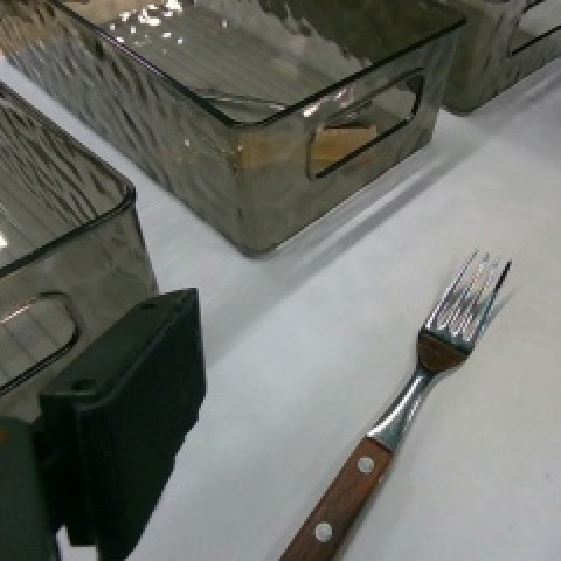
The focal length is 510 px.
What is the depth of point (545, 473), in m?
0.194
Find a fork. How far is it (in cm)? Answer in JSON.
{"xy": [452, 330], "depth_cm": 23.0}
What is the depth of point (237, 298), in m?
0.232
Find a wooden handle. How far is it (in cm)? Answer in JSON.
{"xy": [328, 524], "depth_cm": 16.7}
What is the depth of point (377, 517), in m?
0.178
